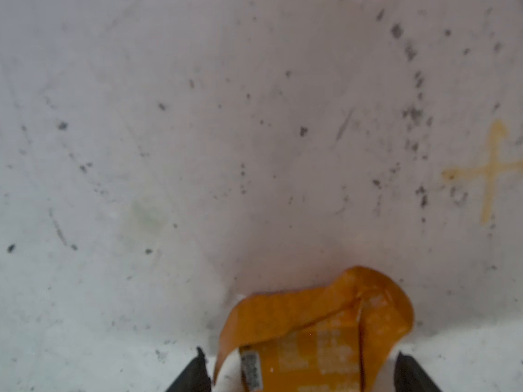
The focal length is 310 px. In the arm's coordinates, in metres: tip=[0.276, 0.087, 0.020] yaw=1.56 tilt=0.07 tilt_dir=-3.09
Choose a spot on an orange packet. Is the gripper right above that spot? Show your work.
Orange packet: pixel (315, 339)
Where the gripper would land: (298, 375)
Offset right in the image: about 0.005 m
Offset up in the image: about 0.020 m
Image right, in the arm's axes = (cos(yaw), sin(yaw)) = (cos(1.56), sin(1.56)) = (0.011, 1.000)
Image up, in the arm's axes = (-sin(yaw), cos(yaw)) = (-1.000, 0.011)
Move = offset right * image right + offset up * image up = 0.005 * (0.011, 1.000) + 0.020 * (-1.000, 0.011) = (-0.020, 0.005) m
Goal = tip + move = (0.276, 0.087) + (-0.020, 0.005) = (0.256, 0.092) m
Length of the move = sqrt((-0.020)^2 + 0.005^2) = 0.021 m
Lined up (within 0.02 m)? 0.021 >= 0.02, so no
